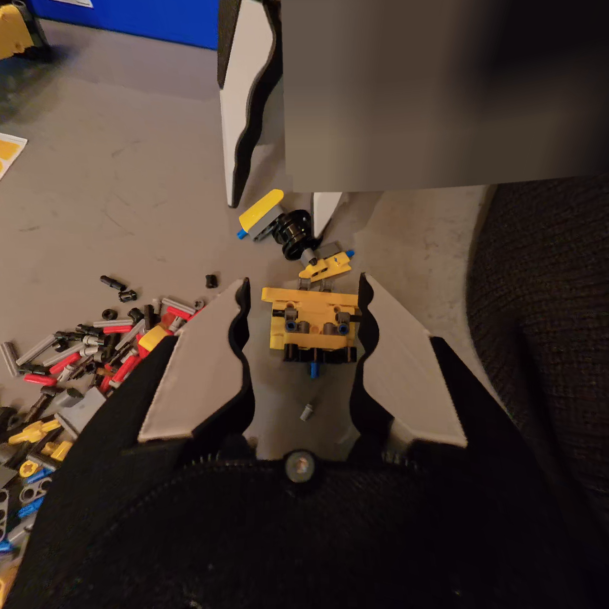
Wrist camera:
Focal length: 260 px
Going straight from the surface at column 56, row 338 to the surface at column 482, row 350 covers two hundred seventy-eight millimetres.
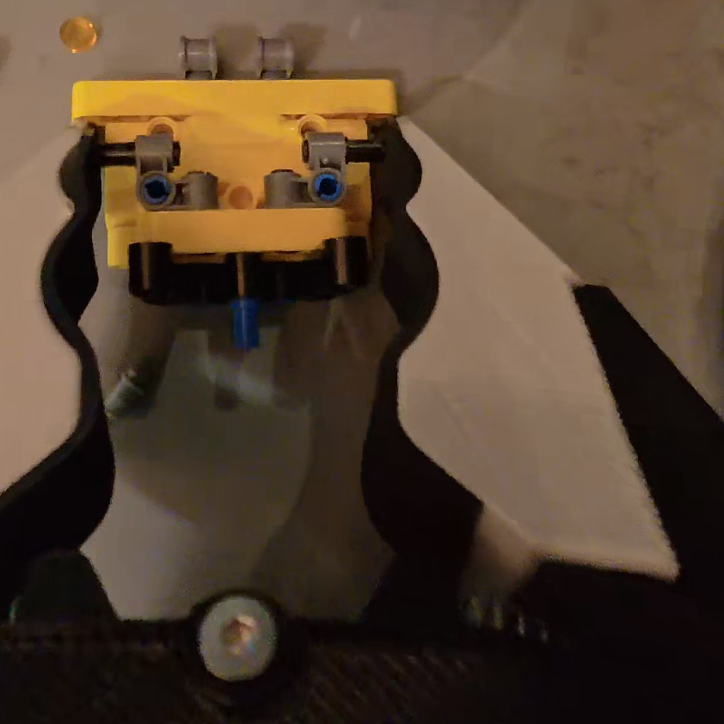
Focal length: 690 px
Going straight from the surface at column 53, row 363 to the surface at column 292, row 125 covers seventy-eight millimetres.
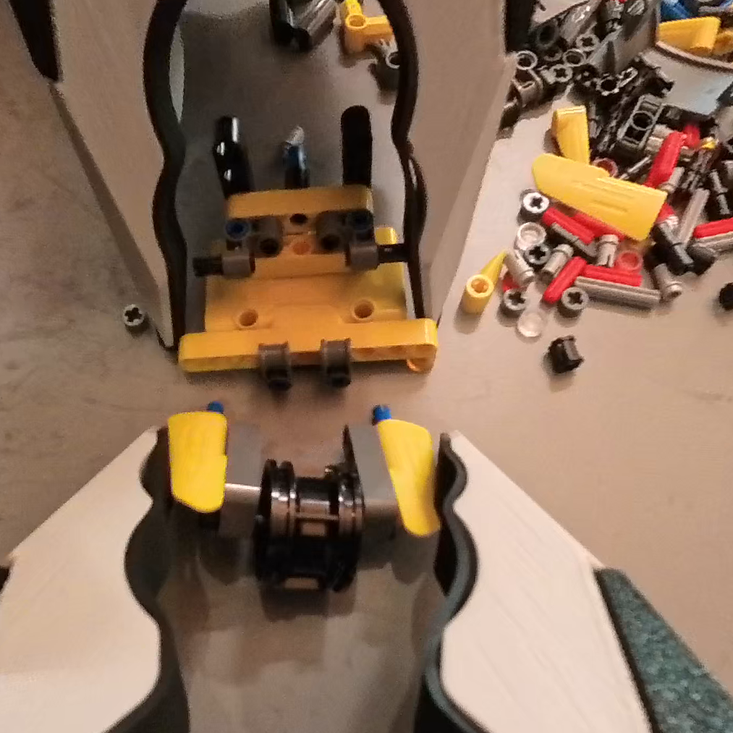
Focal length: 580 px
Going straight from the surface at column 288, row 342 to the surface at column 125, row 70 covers sixty-eight millimetres.
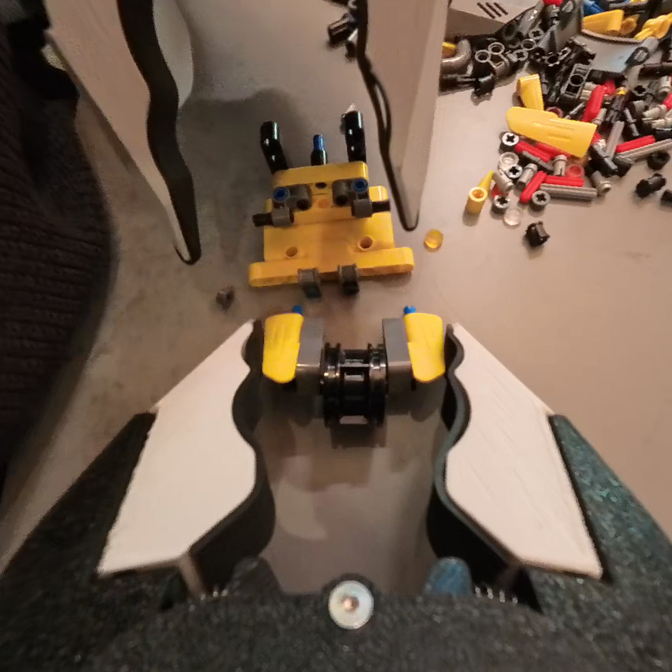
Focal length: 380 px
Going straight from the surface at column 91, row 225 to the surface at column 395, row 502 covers one hundred seventy-eight millimetres.
